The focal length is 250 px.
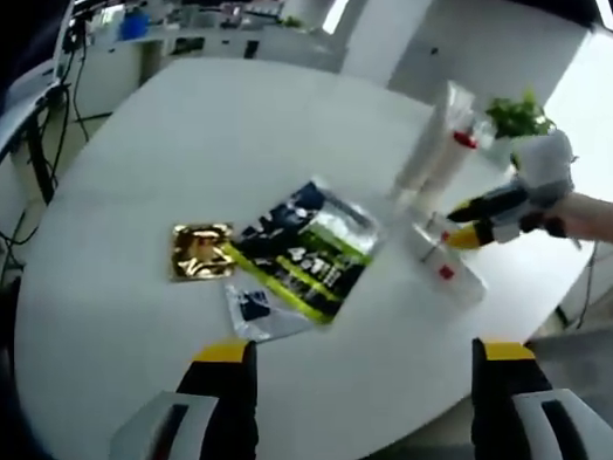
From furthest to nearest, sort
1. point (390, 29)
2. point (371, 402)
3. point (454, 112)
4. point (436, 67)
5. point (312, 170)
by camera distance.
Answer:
point (436, 67)
point (390, 29)
point (312, 170)
point (454, 112)
point (371, 402)

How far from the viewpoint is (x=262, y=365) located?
15.8 centimetres

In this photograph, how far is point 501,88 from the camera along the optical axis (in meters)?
1.648

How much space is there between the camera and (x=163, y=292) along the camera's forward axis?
176 mm

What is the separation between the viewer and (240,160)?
1.046ft

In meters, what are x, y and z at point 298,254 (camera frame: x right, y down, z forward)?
(-0.007, 0.023, 0.232)

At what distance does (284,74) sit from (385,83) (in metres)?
2.443

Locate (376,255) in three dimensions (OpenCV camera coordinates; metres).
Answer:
(0.073, 0.027, 0.255)

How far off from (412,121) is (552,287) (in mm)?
657

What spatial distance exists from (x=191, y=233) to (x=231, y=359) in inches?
6.40

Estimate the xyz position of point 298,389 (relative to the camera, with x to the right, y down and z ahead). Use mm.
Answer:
(-11, 111, 150)

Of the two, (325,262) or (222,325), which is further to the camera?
(325,262)

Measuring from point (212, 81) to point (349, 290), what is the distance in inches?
25.13

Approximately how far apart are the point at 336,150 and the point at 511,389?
40.3 centimetres

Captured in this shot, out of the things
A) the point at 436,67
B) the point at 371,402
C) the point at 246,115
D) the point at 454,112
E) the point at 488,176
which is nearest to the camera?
the point at 371,402

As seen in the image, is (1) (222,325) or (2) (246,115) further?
(2) (246,115)

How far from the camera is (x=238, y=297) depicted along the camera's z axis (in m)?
0.190

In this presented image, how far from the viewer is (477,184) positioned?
0.506 m

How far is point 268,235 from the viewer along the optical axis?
24.0 cm

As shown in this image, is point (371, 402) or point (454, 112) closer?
point (371, 402)

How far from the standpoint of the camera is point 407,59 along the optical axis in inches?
102.09

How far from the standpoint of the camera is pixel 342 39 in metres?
2.126

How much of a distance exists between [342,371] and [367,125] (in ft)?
1.730
